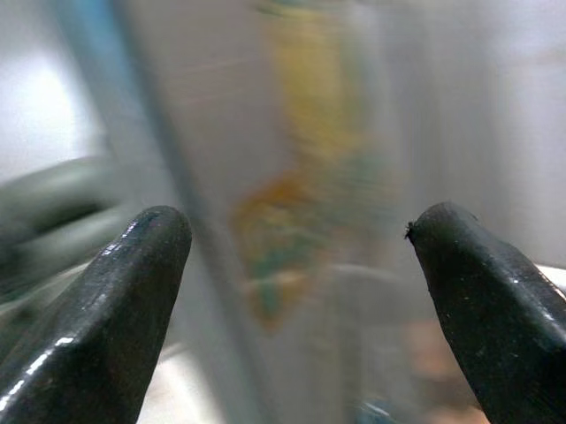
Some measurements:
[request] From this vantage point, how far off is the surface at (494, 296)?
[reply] 6.5 cm
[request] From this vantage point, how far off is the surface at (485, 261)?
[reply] 6.7 cm
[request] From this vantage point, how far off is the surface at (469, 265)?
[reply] 7.2 cm
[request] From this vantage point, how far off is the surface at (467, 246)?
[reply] 7.4 cm
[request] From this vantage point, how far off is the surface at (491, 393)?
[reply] 7.0 cm
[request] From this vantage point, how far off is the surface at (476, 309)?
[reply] 7.1 cm
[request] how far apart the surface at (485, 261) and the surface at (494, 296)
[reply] 0.7 cm
